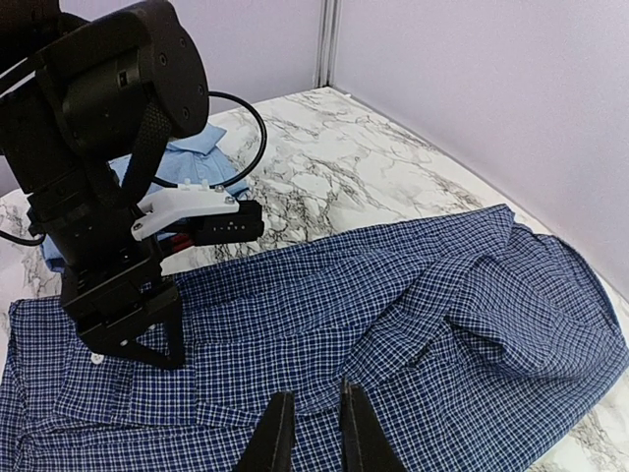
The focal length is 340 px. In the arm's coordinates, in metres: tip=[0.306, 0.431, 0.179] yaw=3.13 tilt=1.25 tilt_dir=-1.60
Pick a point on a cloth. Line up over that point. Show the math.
Cloth: at (475, 328)
Where the gripper would land: (296, 463)
Error right in the image ≈ 0.142 m
Error up in the image ≈ 0.088 m
Image right, in the arm's axes = (cos(yaw), sin(yaw)) = (cos(3.13), sin(3.13)) = (-1.000, 0.012)
Image up, in the arm's axes = (-sin(yaw), cos(yaw)) = (-0.012, -1.000)
Move = error right × image right + error up × image up = 0.142 × (-1.000, 0.012) + 0.088 × (-0.012, -1.000) = (-0.143, -0.086) m
Goal = tip + move = (0.306, 0.431) + (-0.143, -0.086) = (0.163, 0.345) m
Distance to move = √((-0.143)² + (-0.086)²) = 0.167 m
Lined up already (within 0.02 m)? 0.167 ≥ 0.02, so no
